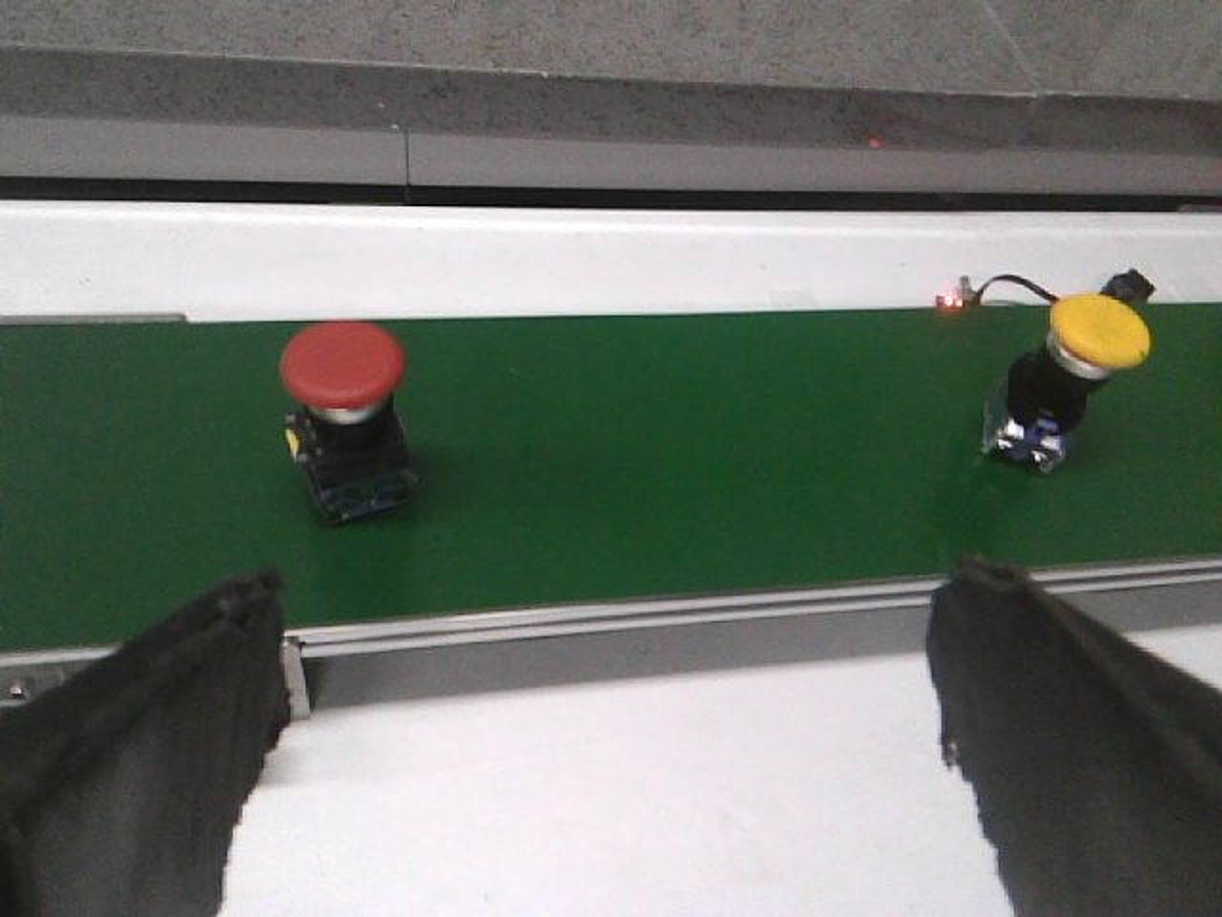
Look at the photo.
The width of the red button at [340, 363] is 4 centimetres.
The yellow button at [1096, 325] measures 4 centimetres across.
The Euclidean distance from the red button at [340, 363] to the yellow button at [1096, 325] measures 28 centimetres.
